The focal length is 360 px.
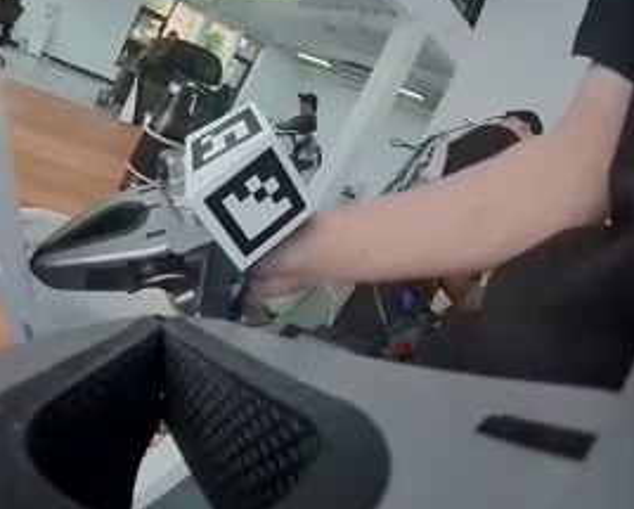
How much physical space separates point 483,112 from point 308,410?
415.7cm

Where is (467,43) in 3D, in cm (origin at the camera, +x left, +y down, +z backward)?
(-186.0, -216.5, -378.9)

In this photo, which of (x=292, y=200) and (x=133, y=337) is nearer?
(x=133, y=337)

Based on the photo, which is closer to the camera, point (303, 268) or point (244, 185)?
point (244, 185)

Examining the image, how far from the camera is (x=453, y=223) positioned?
0.933ft

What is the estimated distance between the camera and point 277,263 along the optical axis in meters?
0.26

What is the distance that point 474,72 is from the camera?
146.41 inches

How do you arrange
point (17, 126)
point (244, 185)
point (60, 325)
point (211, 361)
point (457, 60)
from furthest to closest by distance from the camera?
1. point (457, 60)
2. point (17, 126)
3. point (60, 325)
4. point (244, 185)
5. point (211, 361)

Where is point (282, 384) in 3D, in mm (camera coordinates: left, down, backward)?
(6, 27, -78)

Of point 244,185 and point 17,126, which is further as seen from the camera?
point 17,126

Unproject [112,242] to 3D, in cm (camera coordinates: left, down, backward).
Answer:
(13.2, -0.2, -21.5)

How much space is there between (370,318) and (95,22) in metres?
5.53

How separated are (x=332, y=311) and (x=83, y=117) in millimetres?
2220

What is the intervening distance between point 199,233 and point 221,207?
2.6 cm

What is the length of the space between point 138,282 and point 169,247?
1.56 inches

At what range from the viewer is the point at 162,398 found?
106 millimetres

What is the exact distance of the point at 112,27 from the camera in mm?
4098

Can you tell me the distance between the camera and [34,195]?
42.2 cm

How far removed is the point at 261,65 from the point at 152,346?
5.47 metres

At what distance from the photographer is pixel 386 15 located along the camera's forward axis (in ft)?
12.69

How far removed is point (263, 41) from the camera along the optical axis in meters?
4.74

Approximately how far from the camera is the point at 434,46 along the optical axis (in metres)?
3.61

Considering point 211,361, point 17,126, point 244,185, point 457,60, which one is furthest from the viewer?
point 457,60
